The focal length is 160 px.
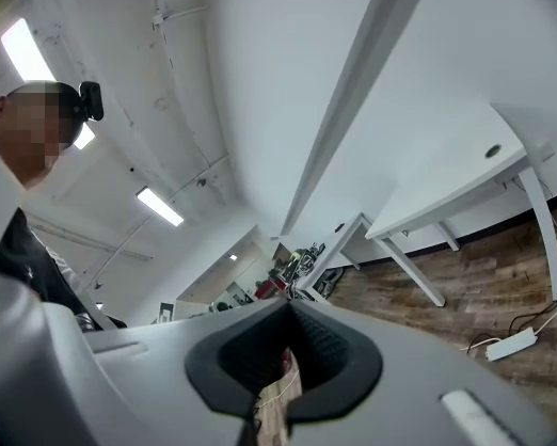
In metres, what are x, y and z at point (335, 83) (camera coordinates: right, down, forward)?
(0.312, -0.792, 0.706)

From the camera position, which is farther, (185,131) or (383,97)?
(185,131)

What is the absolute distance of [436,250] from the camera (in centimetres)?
101.9

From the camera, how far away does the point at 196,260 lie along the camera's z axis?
3765 millimetres

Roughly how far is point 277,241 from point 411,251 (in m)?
3.461

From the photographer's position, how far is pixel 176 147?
6.888ft

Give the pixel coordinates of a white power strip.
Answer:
[508, 346]

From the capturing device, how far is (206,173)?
8.902 feet

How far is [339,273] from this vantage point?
2673 millimetres

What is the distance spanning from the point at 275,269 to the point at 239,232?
1804mm

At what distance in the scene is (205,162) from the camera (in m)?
2.472

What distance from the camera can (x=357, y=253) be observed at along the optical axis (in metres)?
2.092

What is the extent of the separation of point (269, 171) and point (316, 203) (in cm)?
73.5

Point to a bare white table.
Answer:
(457, 181)

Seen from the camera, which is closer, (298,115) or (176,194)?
(298,115)

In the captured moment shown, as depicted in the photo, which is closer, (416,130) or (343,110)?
(416,130)

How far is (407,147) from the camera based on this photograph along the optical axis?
0.771m

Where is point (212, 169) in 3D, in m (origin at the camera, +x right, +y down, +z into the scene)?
(-1.209, -0.979, 2.783)

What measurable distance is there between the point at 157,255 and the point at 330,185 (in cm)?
438.2
